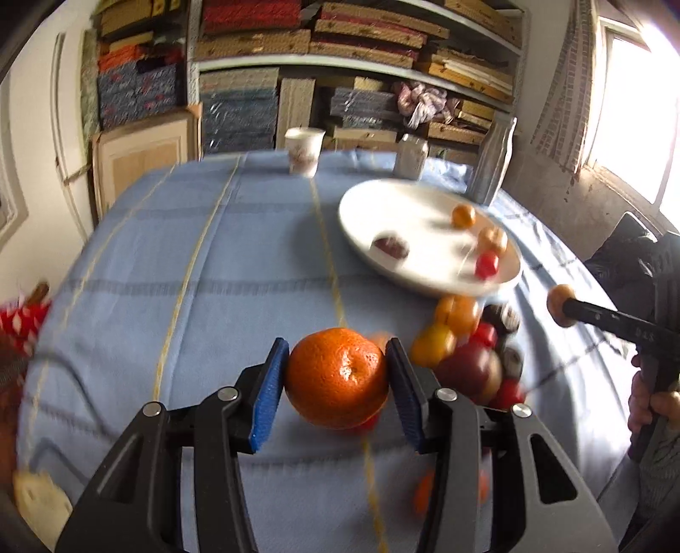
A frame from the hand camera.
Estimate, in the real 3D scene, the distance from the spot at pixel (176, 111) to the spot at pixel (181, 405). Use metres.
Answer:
1.32 metres
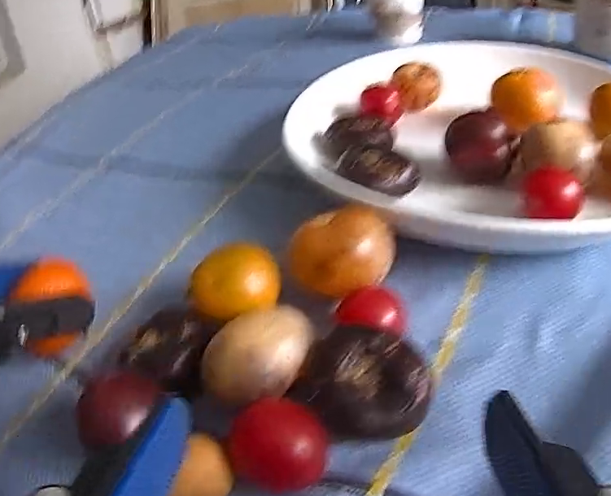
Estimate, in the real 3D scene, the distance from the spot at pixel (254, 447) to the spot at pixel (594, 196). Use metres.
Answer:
0.21 metres
